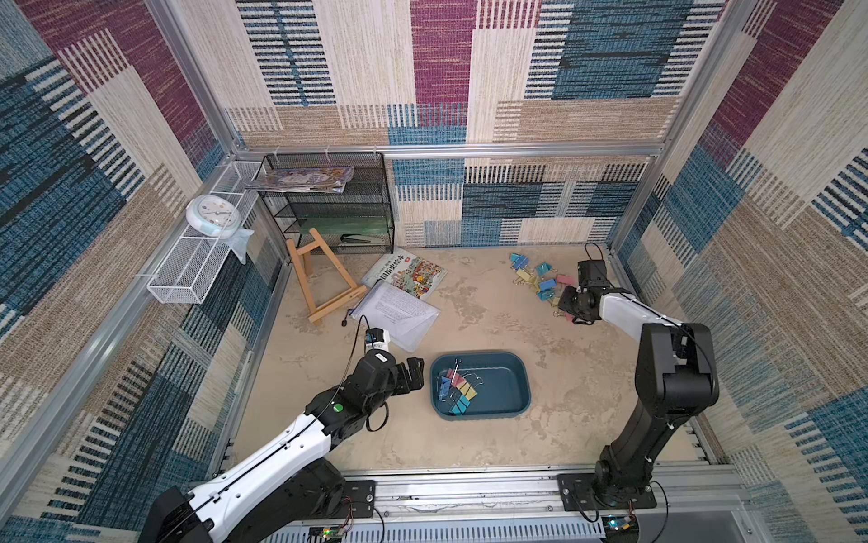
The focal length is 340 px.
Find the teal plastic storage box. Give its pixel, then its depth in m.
(508, 396), 0.893 m
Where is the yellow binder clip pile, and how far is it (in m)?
(524, 275), 1.140 m
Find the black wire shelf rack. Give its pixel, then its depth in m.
(361, 213), 1.139 m
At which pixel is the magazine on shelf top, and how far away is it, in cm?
(326, 179), 88.7 cm
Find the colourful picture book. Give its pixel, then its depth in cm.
(419, 276), 113.9 cm
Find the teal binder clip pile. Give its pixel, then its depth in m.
(544, 267), 1.112 m
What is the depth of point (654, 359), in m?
0.51
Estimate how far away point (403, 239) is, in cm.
122.7
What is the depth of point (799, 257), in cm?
62.5
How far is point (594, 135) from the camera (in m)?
0.95
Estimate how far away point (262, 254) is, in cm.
111.7
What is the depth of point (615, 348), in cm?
97.7
